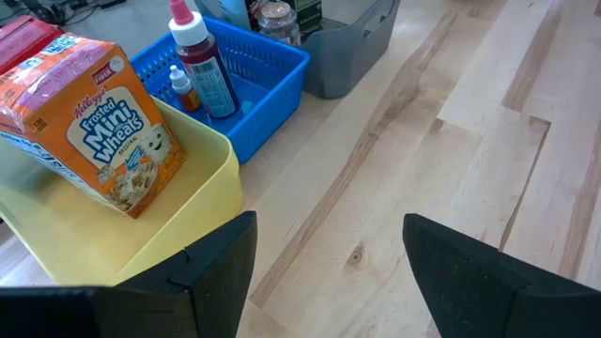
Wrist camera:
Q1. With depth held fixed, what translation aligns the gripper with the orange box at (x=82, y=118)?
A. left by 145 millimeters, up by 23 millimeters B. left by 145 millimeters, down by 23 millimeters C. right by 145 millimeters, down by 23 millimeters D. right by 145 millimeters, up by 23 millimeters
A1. A.

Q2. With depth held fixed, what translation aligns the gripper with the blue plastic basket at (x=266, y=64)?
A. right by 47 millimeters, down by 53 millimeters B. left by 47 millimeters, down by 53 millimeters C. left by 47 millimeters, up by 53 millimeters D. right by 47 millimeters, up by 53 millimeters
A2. C.

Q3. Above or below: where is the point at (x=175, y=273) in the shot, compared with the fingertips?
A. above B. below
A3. B.

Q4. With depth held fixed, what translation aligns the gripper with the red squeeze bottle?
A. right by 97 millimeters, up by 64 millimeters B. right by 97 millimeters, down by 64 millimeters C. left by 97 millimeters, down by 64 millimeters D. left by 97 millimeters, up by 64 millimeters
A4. D.

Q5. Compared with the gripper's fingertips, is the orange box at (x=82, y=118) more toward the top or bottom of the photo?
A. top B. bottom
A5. A.

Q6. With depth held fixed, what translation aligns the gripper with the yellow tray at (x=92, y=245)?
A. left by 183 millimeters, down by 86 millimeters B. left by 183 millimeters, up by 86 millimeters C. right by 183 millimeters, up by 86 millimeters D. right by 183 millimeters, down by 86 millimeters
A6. A.

